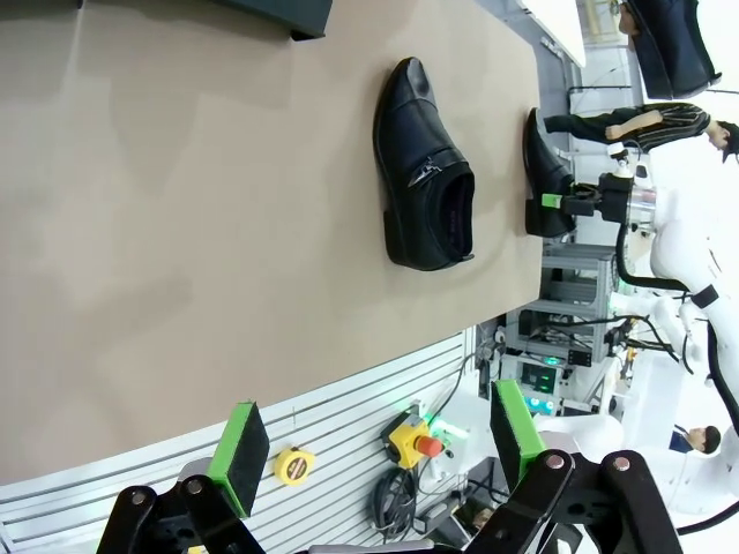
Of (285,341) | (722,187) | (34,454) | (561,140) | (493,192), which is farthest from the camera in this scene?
(561,140)

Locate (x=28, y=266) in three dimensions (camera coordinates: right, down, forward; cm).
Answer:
(-26.0, -1.4, 24.2)

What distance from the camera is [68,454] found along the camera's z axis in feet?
0.88

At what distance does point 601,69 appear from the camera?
3.03m

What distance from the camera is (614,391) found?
232.5 cm

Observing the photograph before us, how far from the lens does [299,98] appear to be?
0.41 metres

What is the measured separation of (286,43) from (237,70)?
0.232 feet

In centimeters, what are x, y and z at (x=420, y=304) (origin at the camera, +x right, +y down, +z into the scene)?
(7.0, 2.9, 59.5)

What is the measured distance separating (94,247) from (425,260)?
35.7 centimetres

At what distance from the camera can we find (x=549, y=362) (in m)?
2.65

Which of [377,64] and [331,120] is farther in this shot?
[377,64]

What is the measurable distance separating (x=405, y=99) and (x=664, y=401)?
266.9 cm

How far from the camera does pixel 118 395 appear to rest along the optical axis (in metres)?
0.30

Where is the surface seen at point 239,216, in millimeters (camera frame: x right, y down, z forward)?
(-124, -63, 377)

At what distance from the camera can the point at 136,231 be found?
1.009 feet

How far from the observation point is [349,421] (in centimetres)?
71.1

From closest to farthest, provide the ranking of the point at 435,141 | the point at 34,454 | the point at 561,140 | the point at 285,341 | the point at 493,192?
the point at 34,454 < the point at 285,341 < the point at 435,141 < the point at 493,192 < the point at 561,140

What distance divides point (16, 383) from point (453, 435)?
0.79 meters

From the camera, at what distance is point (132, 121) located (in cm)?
28.9

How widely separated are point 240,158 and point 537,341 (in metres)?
2.62

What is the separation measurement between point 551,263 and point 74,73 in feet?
8.22

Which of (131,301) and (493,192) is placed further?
(493,192)

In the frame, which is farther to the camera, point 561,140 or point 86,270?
point 561,140
